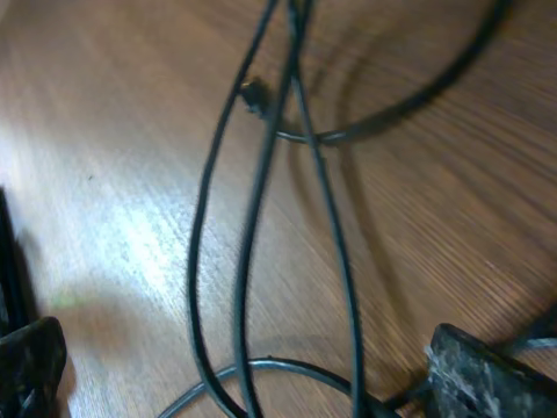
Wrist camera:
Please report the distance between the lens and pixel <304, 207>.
8.6 in
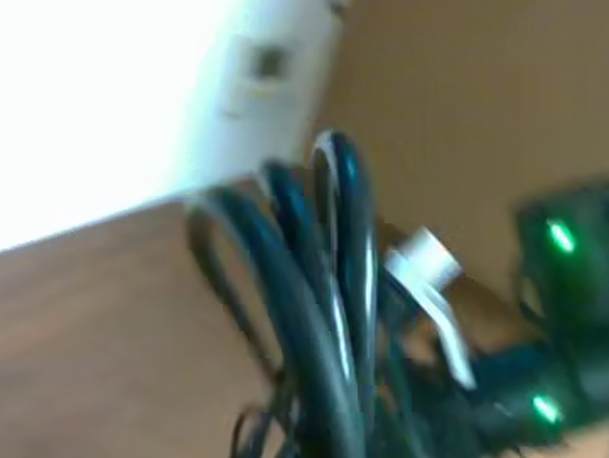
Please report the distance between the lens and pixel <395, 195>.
39.4 in
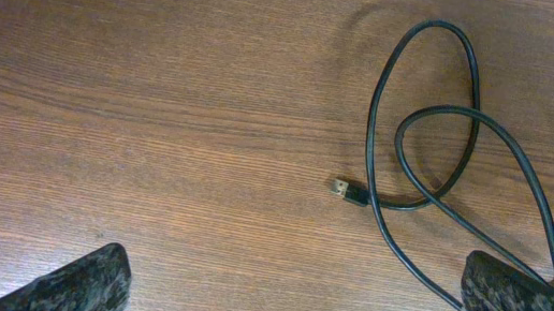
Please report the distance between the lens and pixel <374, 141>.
11.0 in
